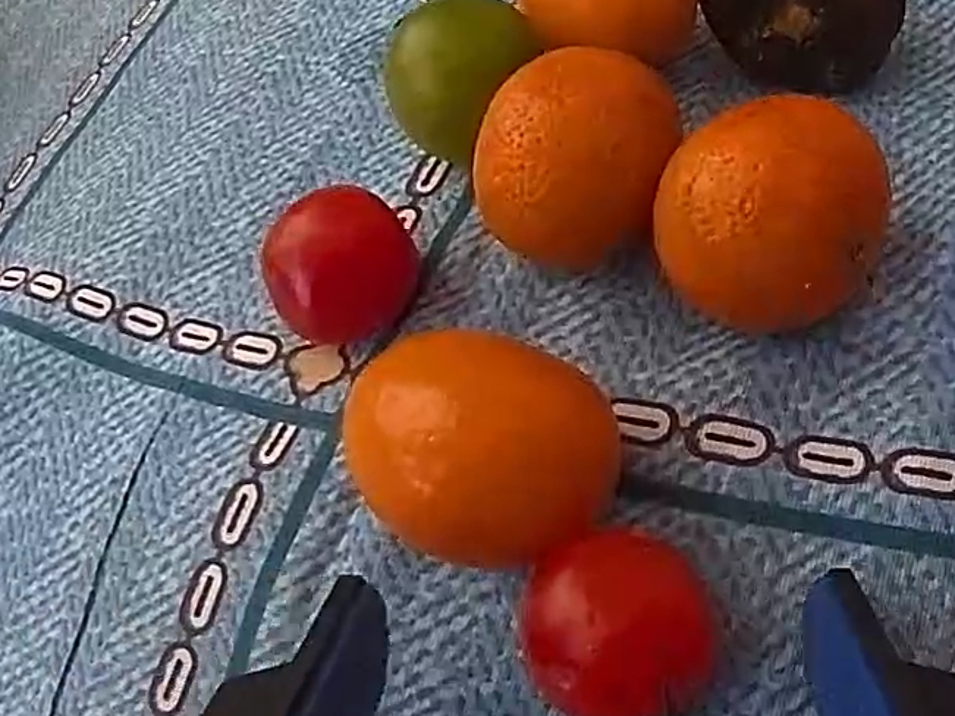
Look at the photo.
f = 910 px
Query: With y growing downward, would a filter keeping objects whose y is smaller than the y of the green fruit at pixel (452, 50) keep the red tomato at pixel (615, 612)?
Result: no
Query: With left and right reversed by mistake, which of the orange at pixel (769, 214) or the green fruit at pixel (452, 50) would be picked as 'the one on the left'?
Result: the orange
Query: In standard image pixel coordinates, would the check x(the green fruit at pixel (452, 50)) > x(the red tomato at pixel (615, 612)) pass?
Result: no
Query: False or true: from the camera, it is false that the orange at pixel (769, 214) is right of the red tomato at pixel (615, 612)?
Result: false
